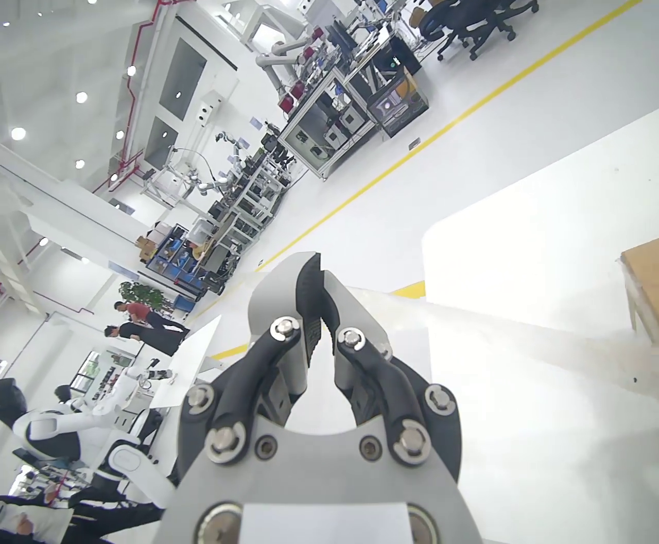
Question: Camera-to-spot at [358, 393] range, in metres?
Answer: 0.09 meters

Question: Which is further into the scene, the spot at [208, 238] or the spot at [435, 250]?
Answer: the spot at [208, 238]

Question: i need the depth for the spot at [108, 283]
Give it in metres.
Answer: 5.65 meters

